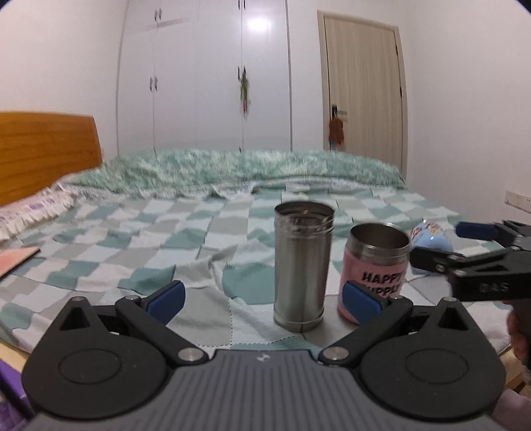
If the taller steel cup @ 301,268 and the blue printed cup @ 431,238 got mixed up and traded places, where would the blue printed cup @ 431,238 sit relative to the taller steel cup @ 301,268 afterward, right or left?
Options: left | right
left
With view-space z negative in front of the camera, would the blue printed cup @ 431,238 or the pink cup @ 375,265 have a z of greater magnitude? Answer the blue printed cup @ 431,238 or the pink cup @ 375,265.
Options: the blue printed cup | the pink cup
the blue printed cup
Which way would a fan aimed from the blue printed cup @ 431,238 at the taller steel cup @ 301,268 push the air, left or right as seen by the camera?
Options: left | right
left
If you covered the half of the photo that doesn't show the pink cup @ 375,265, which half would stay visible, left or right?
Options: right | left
right
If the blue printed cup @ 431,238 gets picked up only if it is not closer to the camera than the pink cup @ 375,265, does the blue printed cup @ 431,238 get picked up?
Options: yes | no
yes
